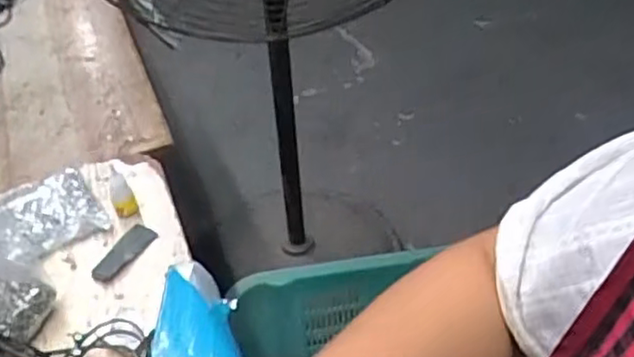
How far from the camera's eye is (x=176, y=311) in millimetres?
597

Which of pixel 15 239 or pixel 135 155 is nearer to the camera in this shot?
pixel 15 239

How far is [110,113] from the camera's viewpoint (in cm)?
119.6

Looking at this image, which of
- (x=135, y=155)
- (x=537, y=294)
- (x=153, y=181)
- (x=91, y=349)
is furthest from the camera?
(x=135, y=155)

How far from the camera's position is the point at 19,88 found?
1336 mm

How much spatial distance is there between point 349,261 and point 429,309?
46.38 inches

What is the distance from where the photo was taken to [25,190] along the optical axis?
78.8cm

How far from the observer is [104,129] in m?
1.099

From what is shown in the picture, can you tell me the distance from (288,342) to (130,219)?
922mm

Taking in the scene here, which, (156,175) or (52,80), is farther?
(52,80)

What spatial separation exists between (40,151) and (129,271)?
461mm

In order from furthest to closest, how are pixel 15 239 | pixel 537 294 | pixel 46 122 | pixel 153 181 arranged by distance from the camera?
pixel 46 122
pixel 153 181
pixel 15 239
pixel 537 294

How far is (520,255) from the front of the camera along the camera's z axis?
1.132 feet

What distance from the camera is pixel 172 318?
1.938 feet

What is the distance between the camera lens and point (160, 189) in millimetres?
829

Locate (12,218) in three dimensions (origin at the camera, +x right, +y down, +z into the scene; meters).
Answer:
(-0.343, 0.045, 0.728)

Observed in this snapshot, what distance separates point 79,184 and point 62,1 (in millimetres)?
1581

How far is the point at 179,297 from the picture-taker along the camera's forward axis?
61.6 cm

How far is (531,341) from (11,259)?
1.833ft

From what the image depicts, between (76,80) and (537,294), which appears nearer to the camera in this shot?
(537,294)

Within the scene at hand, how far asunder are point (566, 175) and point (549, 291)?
66 millimetres

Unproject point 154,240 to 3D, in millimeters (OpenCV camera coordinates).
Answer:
(-177, 68, 714)

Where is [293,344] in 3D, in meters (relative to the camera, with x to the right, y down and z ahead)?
(-0.058, 0.399, 1.603)
